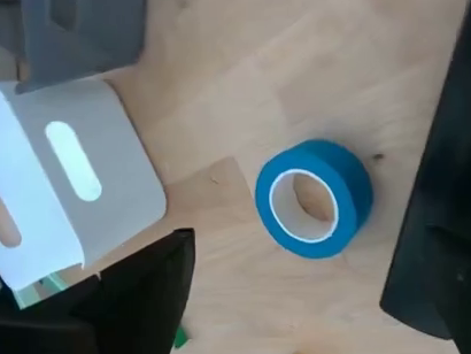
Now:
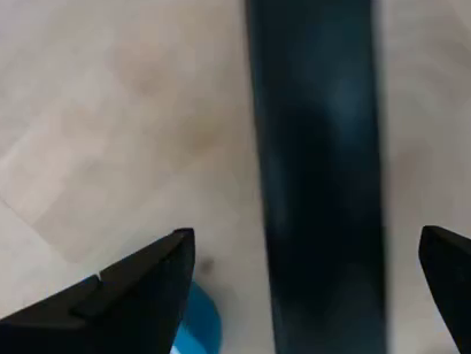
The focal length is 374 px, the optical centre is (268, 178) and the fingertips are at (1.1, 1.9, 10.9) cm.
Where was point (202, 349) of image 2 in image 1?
[348, 192]
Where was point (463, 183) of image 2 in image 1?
out of view
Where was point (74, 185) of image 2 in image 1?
[311, 70]
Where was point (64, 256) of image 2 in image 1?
[287, 119]
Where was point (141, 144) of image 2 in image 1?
[366, 50]
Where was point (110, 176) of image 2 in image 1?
[336, 69]
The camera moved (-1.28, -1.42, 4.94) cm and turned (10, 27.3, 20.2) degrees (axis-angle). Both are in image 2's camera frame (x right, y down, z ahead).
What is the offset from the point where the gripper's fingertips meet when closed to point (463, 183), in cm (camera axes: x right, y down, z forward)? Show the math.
In image 1: out of view, so can't triangulate
Depth by eye ≈ 13.9 cm
Right of the camera = (x − centre x) × depth / focal length = (463 − 268) × 13.9 / 374 = 7.2 cm
Down from the camera = (y − centre y) × depth / focal length = (183 − 178) × 13.9 / 374 = 0.2 cm
Offset = (right, down, depth) − fingertips = (7.2, 0.2, 13.9) − (1.1, 1.9, 10.9) = (6.1, -1.7, 3.0) cm
Would the fingertips close on that exact spot? no
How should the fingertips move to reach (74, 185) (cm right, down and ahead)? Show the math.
In image 1: (311, 70)
Lens distortion: small
With the camera's turn undone = (311, 70) rotated by (-10, -27.3, -20.2) degrees = (100, 156)
Disparity in y = 156 − 185 = -29 px
Pixels from centre = 156 − 178 = -22 px
Depth = (focal length × move down − pixels from centre × move ahead) / disparity = (374 × (-1.42) − (-22) × 4.94) / (-29) = (-531.08 − (-108.68)) / (-29) = -422.4 / (-29) = 14.6 cm
Right of the camera = (x − centre x) × depth / focal length = (74 − 268) × 14.6 / 374 = -7.6 cm
Down from the camera = (y − centre y) × depth / focal length = (185 − 178) × 14.6 / 374 = 0.3 cm
Offset = (right, down, depth) − fingertips = (-7.6, 0.3, 14.6) − (1.1, 1.9, 10.9) = (-8.7, -1.6, 3.7) cm
Would the fingertips close on that exact spot? no
